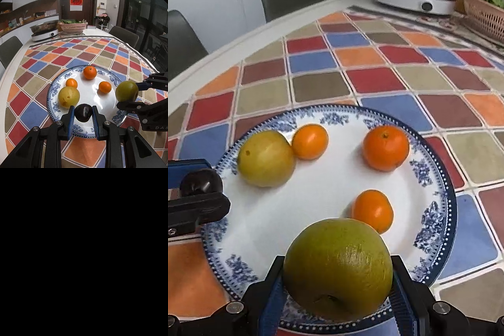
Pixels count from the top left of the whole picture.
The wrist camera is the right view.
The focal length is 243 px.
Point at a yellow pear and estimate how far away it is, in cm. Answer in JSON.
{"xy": [265, 159], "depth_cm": 17.8}
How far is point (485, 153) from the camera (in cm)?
23.1
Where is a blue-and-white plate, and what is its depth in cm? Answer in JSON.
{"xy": [436, 209], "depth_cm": 18.6}
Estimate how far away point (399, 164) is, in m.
0.203
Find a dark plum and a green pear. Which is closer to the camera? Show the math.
Dark plum: at (202, 182), depth ≈ 12.6 cm
Green pear: at (338, 276), depth ≈ 8.9 cm
Depths: 8.9 < 12.6
Closer to the camera: green pear
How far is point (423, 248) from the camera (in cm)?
17.1
